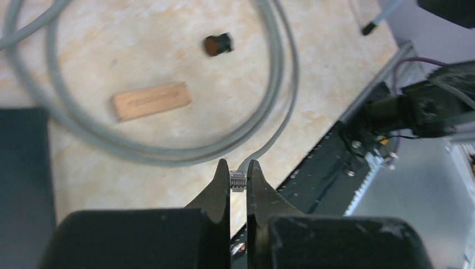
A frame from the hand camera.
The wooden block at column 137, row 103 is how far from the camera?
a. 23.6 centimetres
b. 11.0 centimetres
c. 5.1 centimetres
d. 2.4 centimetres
a. 23.6 centimetres
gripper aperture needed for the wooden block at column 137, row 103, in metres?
0.025 metres.
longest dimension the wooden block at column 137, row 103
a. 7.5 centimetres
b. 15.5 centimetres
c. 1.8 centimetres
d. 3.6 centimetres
a. 7.5 centimetres
